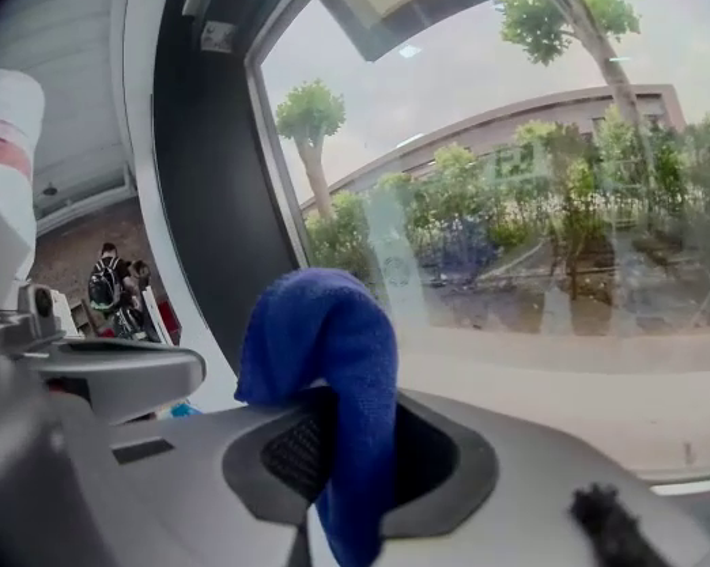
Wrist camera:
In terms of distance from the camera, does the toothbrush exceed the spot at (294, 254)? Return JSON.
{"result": null}
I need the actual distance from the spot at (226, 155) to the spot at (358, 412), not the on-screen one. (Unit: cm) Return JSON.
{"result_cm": 26.3}
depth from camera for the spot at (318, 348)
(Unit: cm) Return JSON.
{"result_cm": 8.3}
